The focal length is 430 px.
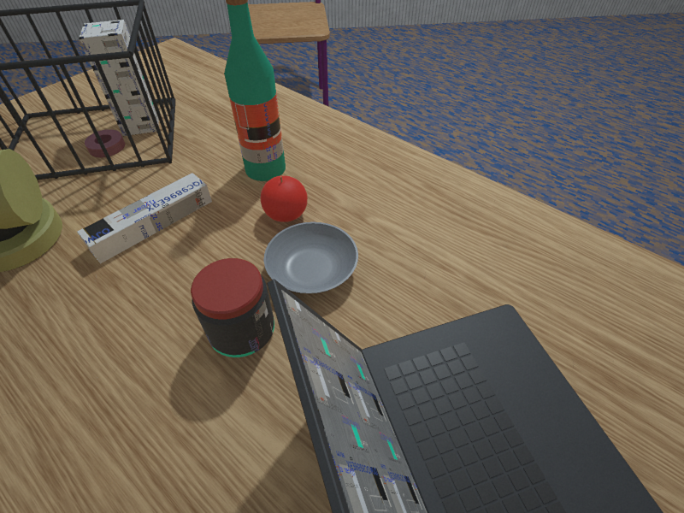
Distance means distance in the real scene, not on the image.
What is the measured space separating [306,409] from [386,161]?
0.60 m

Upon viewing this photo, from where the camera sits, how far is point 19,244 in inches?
24.82

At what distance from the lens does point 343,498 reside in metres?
0.27

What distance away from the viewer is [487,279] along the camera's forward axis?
24.73 inches

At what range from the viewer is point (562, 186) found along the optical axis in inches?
76.05

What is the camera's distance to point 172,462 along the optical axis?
1.525ft

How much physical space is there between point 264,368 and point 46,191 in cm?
55.1

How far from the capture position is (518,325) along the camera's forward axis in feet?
1.84

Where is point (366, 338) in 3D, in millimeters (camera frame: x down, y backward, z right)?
(108, -564, 32)

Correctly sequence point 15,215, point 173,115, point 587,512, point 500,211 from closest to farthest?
1. point 587,512
2. point 15,215
3. point 500,211
4. point 173,115

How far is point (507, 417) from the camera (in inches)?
18.98

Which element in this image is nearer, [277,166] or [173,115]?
[277,166]

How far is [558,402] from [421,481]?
189mm

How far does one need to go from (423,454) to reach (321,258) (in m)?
0.31

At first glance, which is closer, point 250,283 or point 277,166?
point 250,283

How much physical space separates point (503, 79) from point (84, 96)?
7.726ft

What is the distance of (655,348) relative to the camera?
55.3 cm

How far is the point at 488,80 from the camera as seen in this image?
8.469ft

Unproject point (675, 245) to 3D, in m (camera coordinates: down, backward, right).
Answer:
(-0.042, -1.693, 1.323)

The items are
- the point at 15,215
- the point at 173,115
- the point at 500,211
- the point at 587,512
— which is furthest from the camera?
the point at 173,115

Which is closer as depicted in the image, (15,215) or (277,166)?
(15,215)

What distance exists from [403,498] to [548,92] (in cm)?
267.1

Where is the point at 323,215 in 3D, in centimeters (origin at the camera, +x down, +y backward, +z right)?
(-7.0, -71.9, -3.1)
